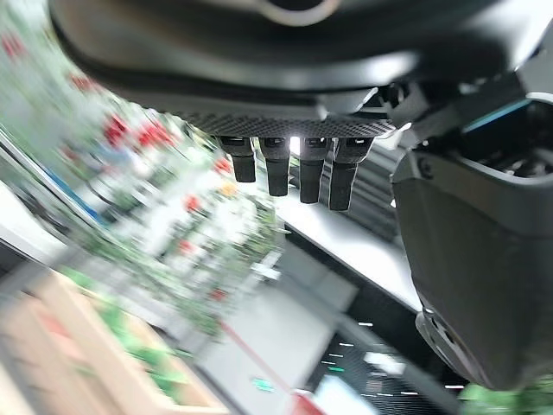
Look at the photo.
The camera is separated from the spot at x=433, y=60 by 1.8 inches.
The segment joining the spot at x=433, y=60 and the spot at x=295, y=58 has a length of 0.9 inches.
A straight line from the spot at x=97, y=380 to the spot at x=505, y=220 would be 25.9 inches long.
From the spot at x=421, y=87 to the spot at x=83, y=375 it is 26.8 inches.
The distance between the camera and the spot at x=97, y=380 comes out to 18.8 inches.
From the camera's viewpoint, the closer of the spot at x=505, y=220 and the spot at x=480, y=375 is the spot at x=505, y=220.
